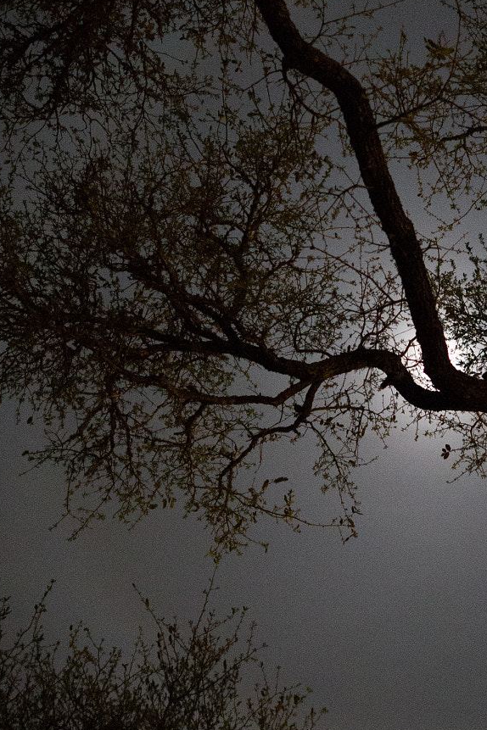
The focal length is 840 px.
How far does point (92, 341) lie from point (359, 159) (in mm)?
2530

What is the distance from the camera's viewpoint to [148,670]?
1058cm

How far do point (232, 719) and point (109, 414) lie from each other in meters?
4.84

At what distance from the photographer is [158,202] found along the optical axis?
7.86 meters

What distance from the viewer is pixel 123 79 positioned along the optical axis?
784 centimetres

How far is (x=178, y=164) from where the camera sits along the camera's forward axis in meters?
8.02

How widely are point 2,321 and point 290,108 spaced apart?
3.13 metres

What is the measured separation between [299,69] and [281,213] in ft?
5.07

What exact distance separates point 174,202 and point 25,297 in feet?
5.08

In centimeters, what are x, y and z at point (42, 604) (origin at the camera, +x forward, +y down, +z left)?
(991, 261, 214)

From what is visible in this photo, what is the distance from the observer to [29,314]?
23.5 ft

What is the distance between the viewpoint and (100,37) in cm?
744

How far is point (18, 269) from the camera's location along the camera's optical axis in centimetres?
723

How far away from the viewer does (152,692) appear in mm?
10362

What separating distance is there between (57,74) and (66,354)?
244 cm

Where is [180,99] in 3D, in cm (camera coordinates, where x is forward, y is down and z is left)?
(784, -247, 56)

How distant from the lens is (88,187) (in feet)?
26.0

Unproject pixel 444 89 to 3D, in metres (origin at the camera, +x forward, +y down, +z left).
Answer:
(6.75, -2.31, -1.67)
